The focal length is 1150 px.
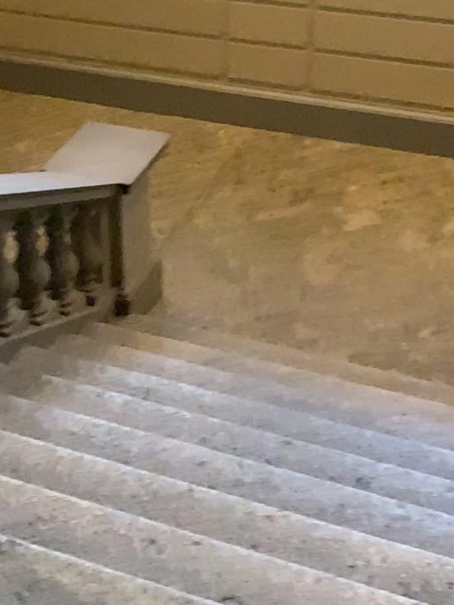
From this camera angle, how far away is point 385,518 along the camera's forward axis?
12.3ft

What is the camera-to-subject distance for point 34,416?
4.14 meters

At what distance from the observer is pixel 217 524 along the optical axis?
3462mm

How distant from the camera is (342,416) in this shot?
4768 millimetres

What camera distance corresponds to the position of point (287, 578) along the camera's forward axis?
318cm
